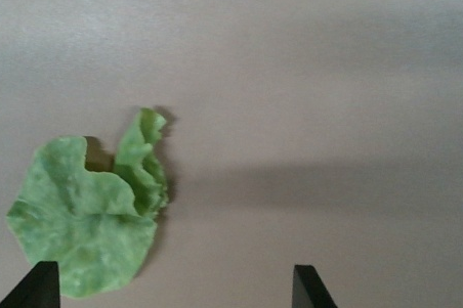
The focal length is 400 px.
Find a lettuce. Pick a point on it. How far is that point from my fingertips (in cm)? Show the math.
Where the fingertips would meet: pixel (177, 284), depth ≈ 16.4 cm
Lettuce: pixel (88, 221), depth ≈ 27.2 cm
Ahead = object depth − fingertip depth = 27.2 − 16.4 = 10.8 cm
Right of the fingertips ≈ -6.8 cm
Down from the fingertips ≈ -0.2 cm
Total distance = √(ahead² + right² + down²) = √(10.8² + (-6.8)² + (-0.2)²) = 12.8 cm
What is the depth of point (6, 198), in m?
0.282
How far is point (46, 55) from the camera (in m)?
0.251
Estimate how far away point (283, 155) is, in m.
0.245
